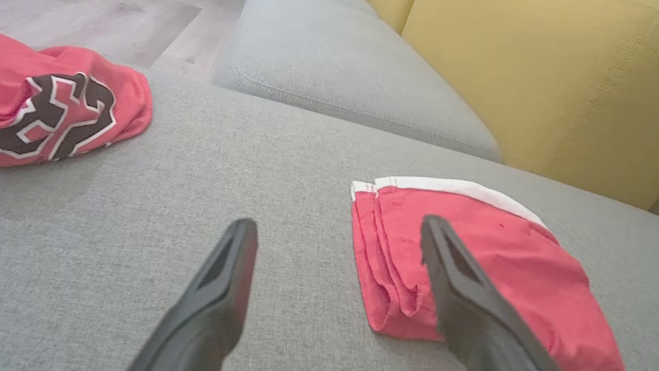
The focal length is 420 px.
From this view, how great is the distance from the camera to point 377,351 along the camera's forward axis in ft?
0.803

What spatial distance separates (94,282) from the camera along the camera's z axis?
0.224 m

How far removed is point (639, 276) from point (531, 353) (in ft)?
1.506

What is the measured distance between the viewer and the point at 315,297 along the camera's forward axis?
0.856 ft

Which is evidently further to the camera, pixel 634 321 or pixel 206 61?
pixel 206 61

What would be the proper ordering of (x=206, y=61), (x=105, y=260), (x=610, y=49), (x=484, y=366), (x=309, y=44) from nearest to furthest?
(x=484, y=366)
(x=105, y=260)
(x=610, y=49)
(x=309, y=44)
(x=206, y=61)

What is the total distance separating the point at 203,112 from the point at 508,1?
0.883 metres

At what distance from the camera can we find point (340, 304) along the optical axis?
0.862ft

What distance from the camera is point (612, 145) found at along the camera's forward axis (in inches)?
28.79

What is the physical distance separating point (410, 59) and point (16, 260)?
41.86 inches

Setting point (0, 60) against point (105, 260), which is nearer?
point (105, 260)

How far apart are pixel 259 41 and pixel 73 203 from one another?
0.632 metres

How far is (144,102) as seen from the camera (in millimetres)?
367

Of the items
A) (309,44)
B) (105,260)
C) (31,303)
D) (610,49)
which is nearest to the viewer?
(31,303)

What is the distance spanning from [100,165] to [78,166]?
1.4 cm

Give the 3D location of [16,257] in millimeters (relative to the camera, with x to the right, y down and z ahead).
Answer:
(-167, 38, 220)

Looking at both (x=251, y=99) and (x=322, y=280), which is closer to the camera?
(x=322, y=280)

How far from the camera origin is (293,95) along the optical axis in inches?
26.90

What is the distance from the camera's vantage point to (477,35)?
42.84 inches

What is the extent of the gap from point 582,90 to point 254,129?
1.983 feet

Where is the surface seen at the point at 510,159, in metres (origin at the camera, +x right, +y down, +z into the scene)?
(0.371, -0.053, 0.843)

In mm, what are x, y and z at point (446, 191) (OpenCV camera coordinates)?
(97, 5, 342)

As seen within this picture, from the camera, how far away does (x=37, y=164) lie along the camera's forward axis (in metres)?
0.279
